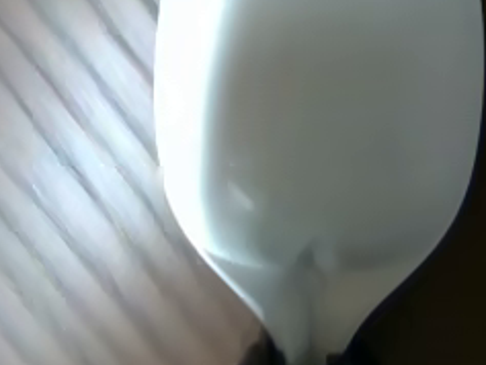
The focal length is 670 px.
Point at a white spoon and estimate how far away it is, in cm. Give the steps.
Pixel: (320, 50)
Opposite edges: (158, 140), (476, 140)
Apparent span = 476 − 158 = 318 px
Real span ≈ 4.0 cm
Depth = focal length × real span ÷ apparent span = 670 × 4.0 ÷ 318 = 8.4 cm
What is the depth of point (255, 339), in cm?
9.9
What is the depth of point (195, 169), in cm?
8.6
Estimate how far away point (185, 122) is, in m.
0.084
